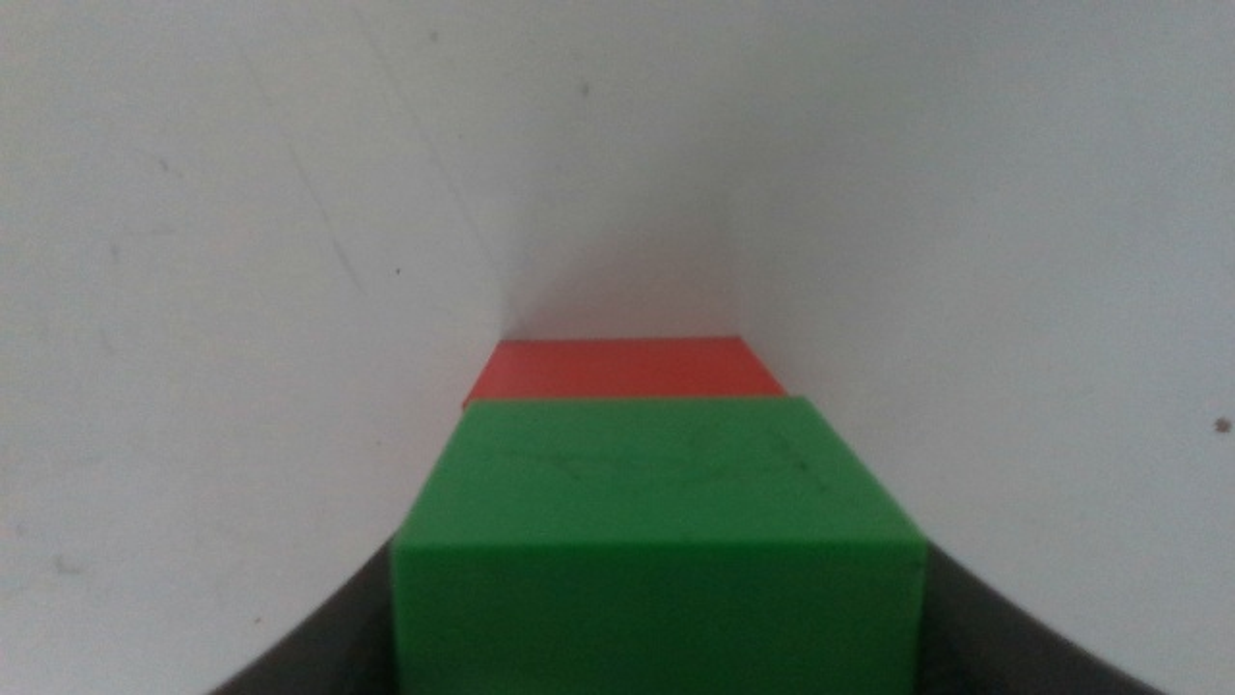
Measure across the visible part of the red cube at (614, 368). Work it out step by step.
Actual span ≈ 5.4 cm
Endpoints: (482, 374), (763, 363)
Span in the image = sqrt((763 - 482)^2 + (374 - 363)^2) = 281 px
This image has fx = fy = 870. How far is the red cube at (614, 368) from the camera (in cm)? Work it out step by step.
Depth = focal length * actual span / span in the image = 870 * 5.4 / 281 = 16.7 cm
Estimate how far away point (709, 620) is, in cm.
9.3
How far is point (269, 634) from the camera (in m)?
0.186
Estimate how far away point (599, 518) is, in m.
0.097
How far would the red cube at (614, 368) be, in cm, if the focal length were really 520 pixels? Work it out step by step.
Depth = focal length * actual span / span in the image = 520 * 5.4 / 281 = 10.0 cm
